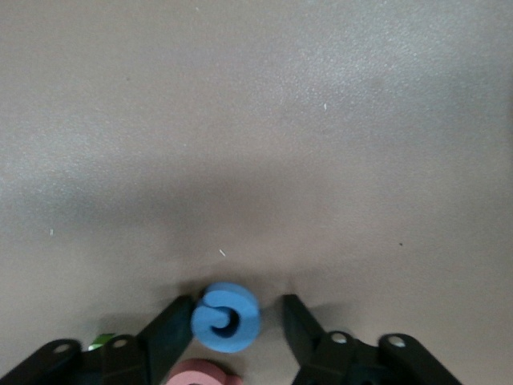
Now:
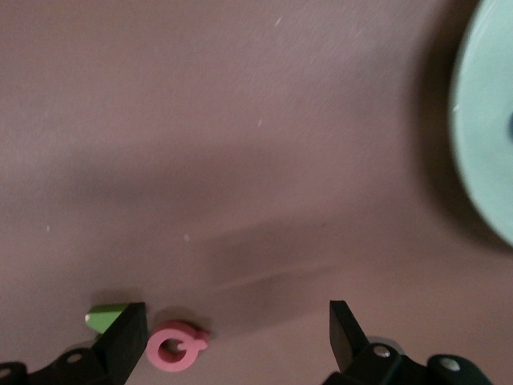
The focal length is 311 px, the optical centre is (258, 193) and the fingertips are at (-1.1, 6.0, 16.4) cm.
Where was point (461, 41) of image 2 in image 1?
out of view
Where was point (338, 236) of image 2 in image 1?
[420, 259]
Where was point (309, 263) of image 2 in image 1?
[378, 293]
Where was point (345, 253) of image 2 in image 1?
[428, 283]
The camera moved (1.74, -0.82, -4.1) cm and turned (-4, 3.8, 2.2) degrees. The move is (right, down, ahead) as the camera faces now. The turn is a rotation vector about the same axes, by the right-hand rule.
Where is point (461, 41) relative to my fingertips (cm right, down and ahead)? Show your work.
Same point in image 1: out of view, so can't triangulate
Estimated depth: about 16.7 cm
Right of the camera: about 11.0 cm
Down from the camera: about -8.3 cm
From the fingertips = (right, down, depth) - fingertips = (11.0, -8.3, 16.7) - (-1.1, 6.0, 16.4) = (12.1, -14.3, 0.3) cm
Between the fingers? no
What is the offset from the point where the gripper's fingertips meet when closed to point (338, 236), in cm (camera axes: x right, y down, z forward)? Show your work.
Same point in image 1: (420, 259)
Lens distortion: small
Corrected for the turn = (420, 259) rotated by (4, -3.8, -2.2) degrees = (395, 229)
Shift in x = 395 - 338 = 57 px
Pixels from centre = 395 - 258 = 137 px
Depth = (focal length * move right - pixels from centre * move ahead) / shift = (311 * 1.74 - 137 * (-4.1)) / 57 = (541.14 - (-561.7)) / 57 = 1102.84 / 57 = 19.3 cm
Right of the camera = (x - centre x) * depth / focal length = (338 - 258) * 19.3 / 311 = 5.0 cm
Down from the camera = (y - centre y) * depth / focal length = (236 - 193) * 19.3 / 311 = 2.7 cm
From the fingertips = (right, down, depth) - fingertips = (5.0, 2.7, 19.3) - (-1.1, 6.0, 16.4) = (6.1, -3.3, 2.9) cm
Between the fingers? no
